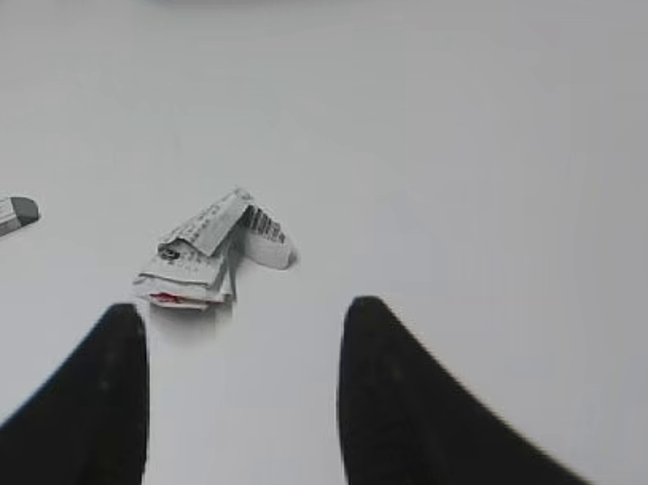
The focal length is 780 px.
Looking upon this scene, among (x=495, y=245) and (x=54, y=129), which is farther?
(x=54, y=129)

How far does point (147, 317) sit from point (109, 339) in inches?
10.42

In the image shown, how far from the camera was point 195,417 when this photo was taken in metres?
0.33

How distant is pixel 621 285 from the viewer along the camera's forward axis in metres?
0.37

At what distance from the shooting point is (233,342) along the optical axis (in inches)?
13.86

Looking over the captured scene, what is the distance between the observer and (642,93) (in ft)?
1.41

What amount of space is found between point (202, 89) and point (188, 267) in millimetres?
128

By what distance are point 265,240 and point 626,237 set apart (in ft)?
0.55

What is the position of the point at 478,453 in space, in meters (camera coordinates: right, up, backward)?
(0.015, -0.021, -0.082)

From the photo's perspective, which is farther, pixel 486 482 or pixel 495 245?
pixel 495 245

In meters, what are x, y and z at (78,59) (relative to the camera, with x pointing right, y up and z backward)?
(-0.149, 0.111, -0.460)

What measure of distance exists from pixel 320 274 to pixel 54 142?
172mm

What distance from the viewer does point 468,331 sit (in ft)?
1.16

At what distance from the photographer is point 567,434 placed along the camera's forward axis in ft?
1.08

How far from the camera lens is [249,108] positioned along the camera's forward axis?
432mm

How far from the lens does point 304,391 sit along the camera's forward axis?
13.35 inches

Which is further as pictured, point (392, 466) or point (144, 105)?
point (144, 105)

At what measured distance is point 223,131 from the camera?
42.2 centimetres

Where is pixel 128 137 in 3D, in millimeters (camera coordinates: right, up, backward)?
(-108, 58, -422)

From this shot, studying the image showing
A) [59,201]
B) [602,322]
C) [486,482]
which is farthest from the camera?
[59,201]

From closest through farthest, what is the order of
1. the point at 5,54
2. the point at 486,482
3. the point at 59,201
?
the point at 486,482 < the point at 59,201 < the point at 5,54

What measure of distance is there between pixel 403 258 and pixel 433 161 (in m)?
0.06

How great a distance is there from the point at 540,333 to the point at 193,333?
153 mm
